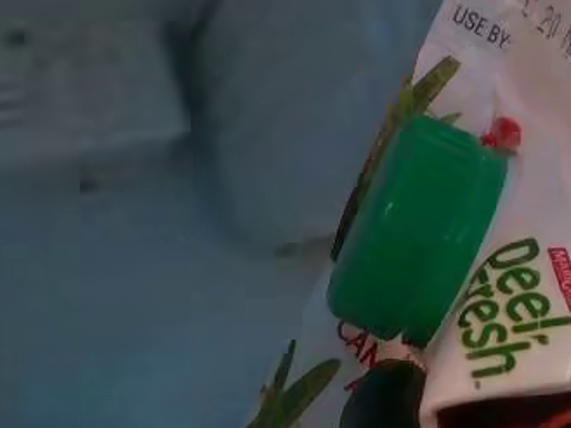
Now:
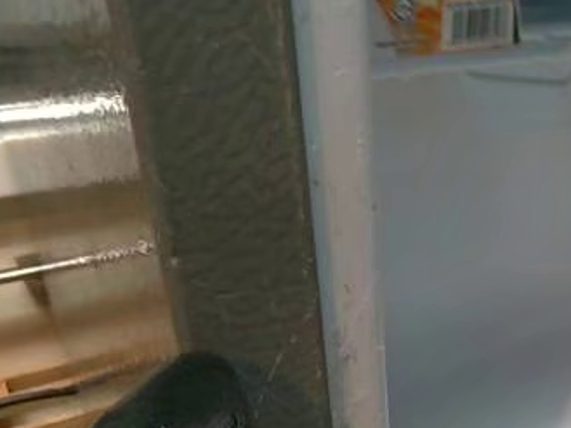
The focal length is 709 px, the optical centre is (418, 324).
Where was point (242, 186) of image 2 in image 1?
moved
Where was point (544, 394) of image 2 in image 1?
out of view
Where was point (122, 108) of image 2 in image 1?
moved
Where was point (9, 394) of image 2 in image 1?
out of view
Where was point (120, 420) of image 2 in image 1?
on the gripper
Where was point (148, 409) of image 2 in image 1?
on the gripper
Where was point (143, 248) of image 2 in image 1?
out of view
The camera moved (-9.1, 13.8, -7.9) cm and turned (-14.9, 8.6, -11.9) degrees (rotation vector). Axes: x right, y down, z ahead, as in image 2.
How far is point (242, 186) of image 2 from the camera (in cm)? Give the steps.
Match in image 1: it moved, so can't triangulate
Depth ≈ 9.0 cm
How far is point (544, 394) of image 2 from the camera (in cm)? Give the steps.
Match in image 1: out of view, so can't triangulate
Depth ≈ 39.5 cm
